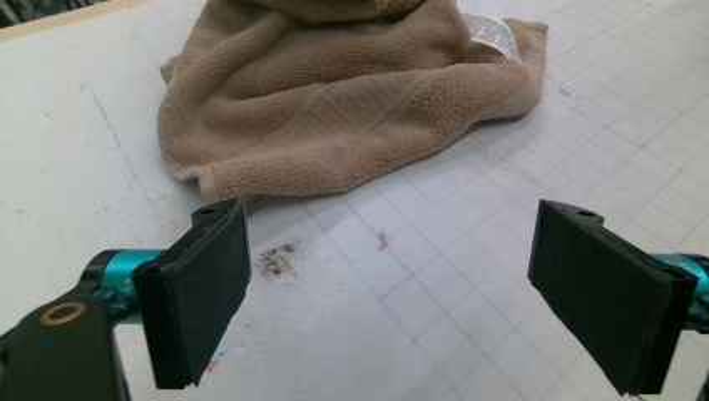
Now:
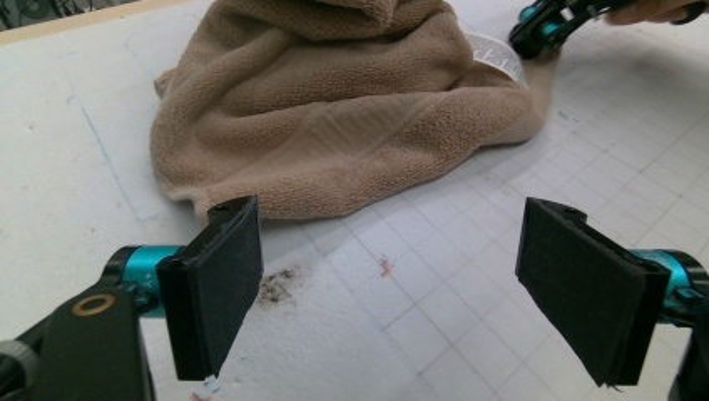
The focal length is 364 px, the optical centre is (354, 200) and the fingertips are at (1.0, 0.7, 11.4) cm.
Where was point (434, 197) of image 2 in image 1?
[431, 173]
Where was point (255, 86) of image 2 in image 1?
[256, 69]
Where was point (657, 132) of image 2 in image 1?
[661, 108]
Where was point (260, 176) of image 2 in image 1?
[262, 154]
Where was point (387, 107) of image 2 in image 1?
[383, 85]
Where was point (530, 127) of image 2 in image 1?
[528, 101]
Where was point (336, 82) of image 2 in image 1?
[335, 64]
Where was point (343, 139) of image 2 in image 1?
[343, 118]
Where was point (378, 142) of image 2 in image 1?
[377, 120]
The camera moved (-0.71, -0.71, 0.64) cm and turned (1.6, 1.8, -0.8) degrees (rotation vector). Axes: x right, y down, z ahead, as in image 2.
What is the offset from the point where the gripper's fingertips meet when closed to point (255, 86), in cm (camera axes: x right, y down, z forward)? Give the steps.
In image 1: (256, 69)
Lens distortion: small
Corrected for the turn = (256, 69) rotated by (-1.6, -1.8, 0.8) degrees = (246, 78)
Disparity in x = 246 - 255 = -9 px, too small to triangulate
Estimated depth ≈ 22.3 cm
Right of the camera = (x - centre x) · depth / focal length = (255 - 354) · 22.3 / 364 = -6.1 cm
Down from the camera = (y - centre y) · depth / focal length = (86 - 200) · 22.3 / 364 = -7.0 cm
Offset = (right, down, depth) - fingertips = (-6.1, -7.0, 22.3) - (1.0, 0.7, 11.4) = (-7.1, -7.7, 10.9) cm
Would the fingertips close on that exact spot? no
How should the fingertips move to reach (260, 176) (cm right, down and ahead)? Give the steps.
In image 1: (262, 154)
Lens distortion: small
Corrected for the turn = (262, 154) rotated by (-1.6, -1.8, 0.8) degrees = (251, 163)
Disparity in y = 163 - 176 = -13 px
Pixels from centre = 163 - 200 = -37 px
Depth = (focal length · move down - pixels from centre · move ahead) / disparity = (364 · (-0.71) - (-37) · 0.64) / (-13) = (-258.44 - (-23.68)) / (-13) = -234.76 / (-13) = 18.1 cm
Right of the camera = (x - centre x) · depth / focal length = (260 - 354) · 18.1 / 364 = -4.7 cm
Down from the camera = (y - centre y) · depth / focal length = (176 - 200) · 18.1 / 364 = -1.2 cm
Offset = (right, down, depth) - fingertips = (-4.7, -1.2, 18.1) - (1.0, 0.7, 11.4) = (-5.7, -1.9, 6.7) cm
Would the fingertips close on that exact spot? no
